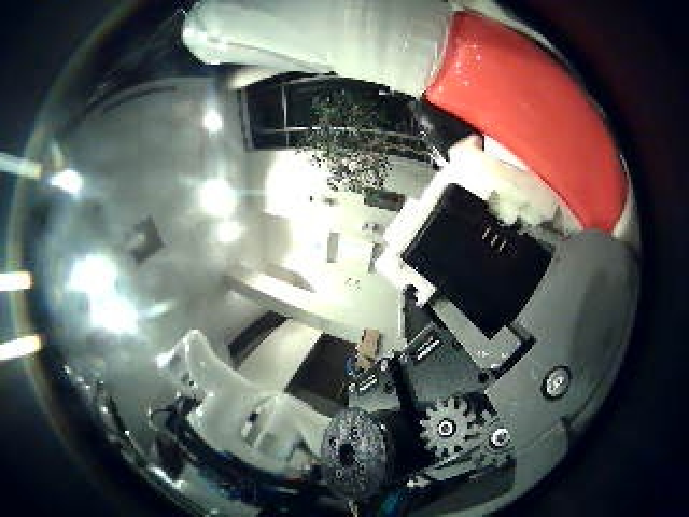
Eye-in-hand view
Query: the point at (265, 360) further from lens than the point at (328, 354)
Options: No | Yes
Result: No
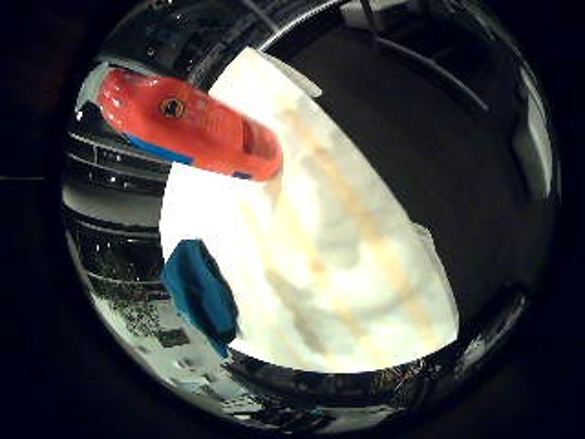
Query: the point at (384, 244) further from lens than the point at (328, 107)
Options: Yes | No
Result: No
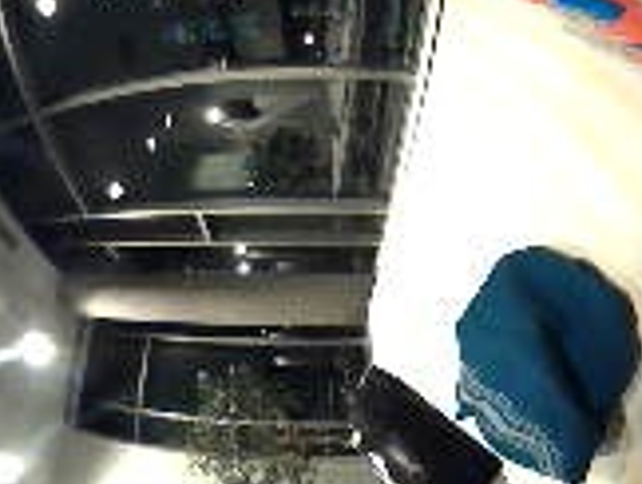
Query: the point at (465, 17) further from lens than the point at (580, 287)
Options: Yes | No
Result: Yes
